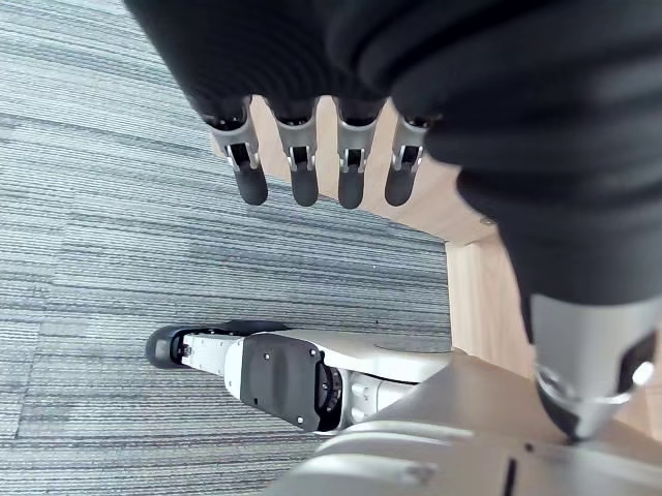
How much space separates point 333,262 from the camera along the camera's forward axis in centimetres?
51.7

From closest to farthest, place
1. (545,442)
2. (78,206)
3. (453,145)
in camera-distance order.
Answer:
(453,145)
(545,442)
(78,206)

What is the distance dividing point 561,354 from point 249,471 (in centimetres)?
46.2

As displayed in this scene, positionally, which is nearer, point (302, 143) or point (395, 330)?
point (302, 143)

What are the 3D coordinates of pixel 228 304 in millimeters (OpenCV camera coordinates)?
(-162, 68, 452)

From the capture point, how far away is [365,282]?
0.525m

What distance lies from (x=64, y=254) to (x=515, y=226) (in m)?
0.527

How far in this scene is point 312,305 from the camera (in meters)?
0.489

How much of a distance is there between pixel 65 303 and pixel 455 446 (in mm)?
495

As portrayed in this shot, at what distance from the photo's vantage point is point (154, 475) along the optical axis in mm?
380

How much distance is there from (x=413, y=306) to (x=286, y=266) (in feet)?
0.748

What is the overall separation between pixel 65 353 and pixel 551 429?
1.641 ft

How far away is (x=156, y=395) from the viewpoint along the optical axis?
401mm

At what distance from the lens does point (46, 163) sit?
427 mm

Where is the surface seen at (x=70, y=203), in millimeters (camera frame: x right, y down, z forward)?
(-366, -73, 425)

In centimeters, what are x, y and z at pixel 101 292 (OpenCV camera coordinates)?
(-31.1, 4.7, 41.0)

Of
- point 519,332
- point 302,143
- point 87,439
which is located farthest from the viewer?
point 519,332

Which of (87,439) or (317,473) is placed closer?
(317,473)

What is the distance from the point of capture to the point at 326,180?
0.443 meters

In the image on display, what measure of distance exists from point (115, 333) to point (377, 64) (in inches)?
18.82

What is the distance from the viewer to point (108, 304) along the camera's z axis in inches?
16.10

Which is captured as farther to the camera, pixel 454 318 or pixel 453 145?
pixel 454 318

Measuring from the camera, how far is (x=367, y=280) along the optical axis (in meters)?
0.526
